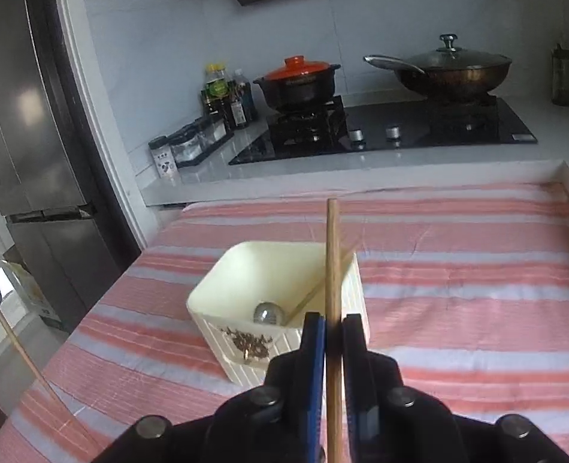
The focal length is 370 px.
1. Tell me how much more distant point (295, 97) is than point (176, 371). (in m)
Around 0.494 metres, I think.
2. Tell me how much more distant point (316, 86) is than point (295, 265). (in m)
Around 0.502 metres, I think.
3. Tell me how much more distant point (178, 57) is than point (134, 45). (in m)
Around 0.196 metres, I think.
4. Camera distance of point (439, 219), in m?
Estimated at 0.598 metres.
5. Between point (295, 265) and point (316, 86), what's the distance, in m?
approx 0.663 metres
